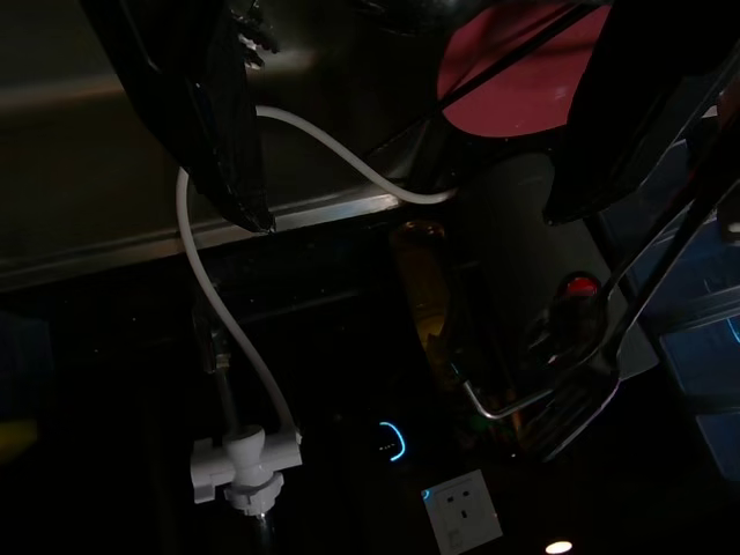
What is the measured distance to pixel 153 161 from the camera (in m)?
0.49

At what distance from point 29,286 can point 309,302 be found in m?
0.30

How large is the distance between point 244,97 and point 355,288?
0.52 m

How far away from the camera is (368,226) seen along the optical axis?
549mm

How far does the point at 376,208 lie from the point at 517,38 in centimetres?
26.6

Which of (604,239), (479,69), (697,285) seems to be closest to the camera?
(479,69)

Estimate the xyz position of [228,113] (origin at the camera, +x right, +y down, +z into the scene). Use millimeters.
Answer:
(-23, -28, 75)

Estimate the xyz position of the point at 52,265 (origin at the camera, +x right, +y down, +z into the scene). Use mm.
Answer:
(-316, -20, 452)

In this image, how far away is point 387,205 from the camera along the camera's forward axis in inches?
20.68

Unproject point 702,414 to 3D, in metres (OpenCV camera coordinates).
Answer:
(0.385, 0.149, 0.513)

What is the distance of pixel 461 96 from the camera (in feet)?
0.99

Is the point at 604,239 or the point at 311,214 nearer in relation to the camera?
the point at 311,214

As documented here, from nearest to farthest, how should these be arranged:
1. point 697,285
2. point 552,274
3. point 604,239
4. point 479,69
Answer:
point 479,69 → point 552,274 → point 697,285 → point 604,239

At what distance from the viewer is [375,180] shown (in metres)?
0.49

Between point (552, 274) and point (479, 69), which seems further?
point (552, 274)

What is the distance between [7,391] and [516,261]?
52.2 centimetres

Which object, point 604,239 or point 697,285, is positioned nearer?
point 697,285

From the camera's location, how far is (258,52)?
508 mm

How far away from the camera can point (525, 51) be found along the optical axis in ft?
0.93

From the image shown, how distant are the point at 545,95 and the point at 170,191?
0.38 m

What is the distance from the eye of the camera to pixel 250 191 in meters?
0.09

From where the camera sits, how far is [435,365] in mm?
534

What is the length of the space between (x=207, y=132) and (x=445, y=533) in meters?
0.58
